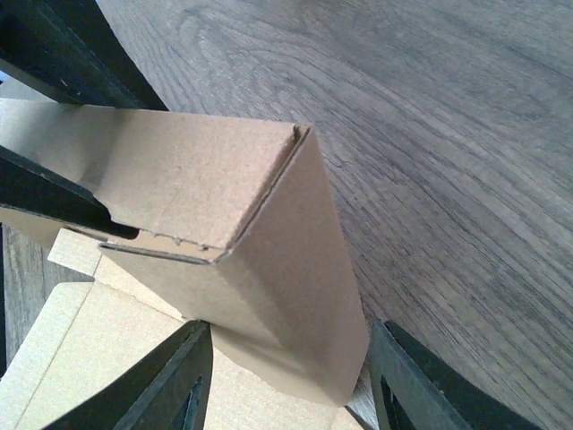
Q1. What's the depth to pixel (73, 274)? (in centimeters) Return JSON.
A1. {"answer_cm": 27.4}

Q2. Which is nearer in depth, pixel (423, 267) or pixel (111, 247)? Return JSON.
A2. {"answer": "pixel (111, 247)"}

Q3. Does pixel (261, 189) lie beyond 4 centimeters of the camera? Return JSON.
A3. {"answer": true}

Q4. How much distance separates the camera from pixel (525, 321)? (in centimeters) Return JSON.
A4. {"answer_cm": 14.6}

